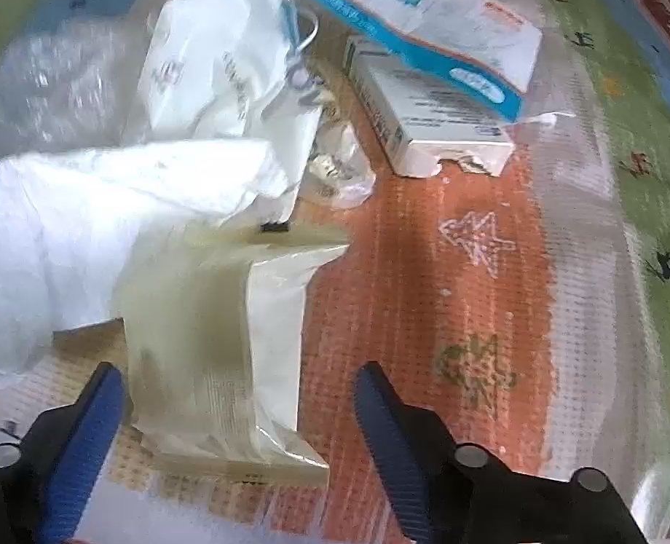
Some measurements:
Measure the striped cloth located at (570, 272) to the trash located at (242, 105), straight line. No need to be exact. around 18 centimetres
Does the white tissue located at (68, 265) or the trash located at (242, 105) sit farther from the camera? the trash
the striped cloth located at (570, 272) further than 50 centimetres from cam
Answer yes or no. no
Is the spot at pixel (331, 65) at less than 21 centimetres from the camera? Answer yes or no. no
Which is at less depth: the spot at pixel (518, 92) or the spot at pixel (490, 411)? the spot at pixel (490, 411)
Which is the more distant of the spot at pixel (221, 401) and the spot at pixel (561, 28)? the spot at pixel (561, 28)
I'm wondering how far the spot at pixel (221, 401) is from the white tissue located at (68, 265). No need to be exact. around 7 centimetres
